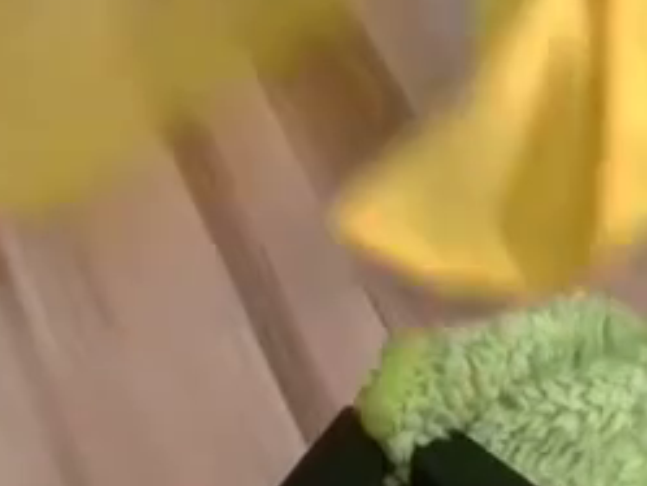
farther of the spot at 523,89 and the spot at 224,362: the spot at 224,362
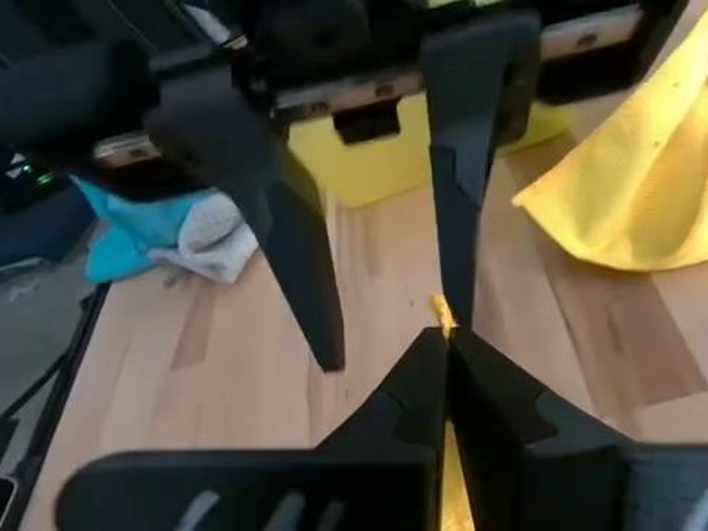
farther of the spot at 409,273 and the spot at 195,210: the spot at 195,210
